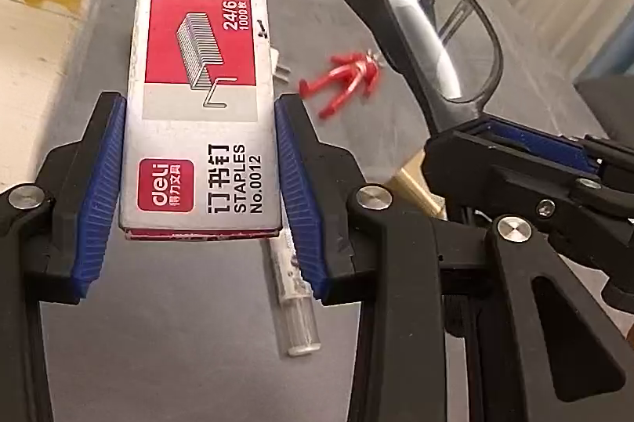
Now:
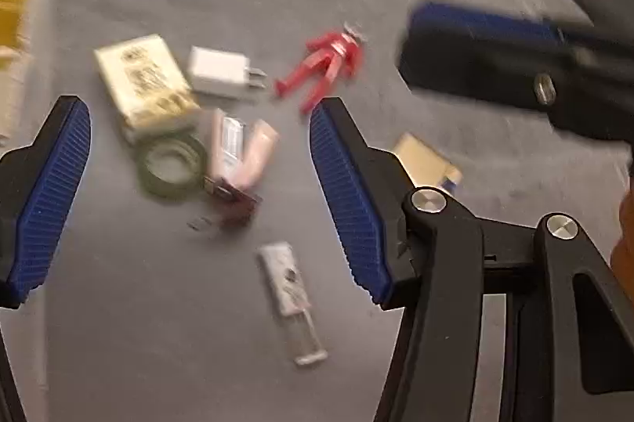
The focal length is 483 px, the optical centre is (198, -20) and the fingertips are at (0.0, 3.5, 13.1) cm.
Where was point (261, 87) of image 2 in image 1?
[286, 82]
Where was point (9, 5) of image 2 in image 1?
out of view
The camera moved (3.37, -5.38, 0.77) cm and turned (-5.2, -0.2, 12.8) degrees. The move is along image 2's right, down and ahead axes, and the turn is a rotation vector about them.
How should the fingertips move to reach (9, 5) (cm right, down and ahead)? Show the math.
Match in image 1: out of view, so can't triangulate
Depth by eye ≈ 31.2 cm
Right of the camera ≈ -12.9 cm
Down from the camera ≈ 1.7 cm
From the fingertips = (right, down, depth) - fingertips = (-12.9, 1.7, 31.2) - (0.0, 3.5, 13.1) = (-12.9, -1.8, 18.1) cm
Between the fingers? no
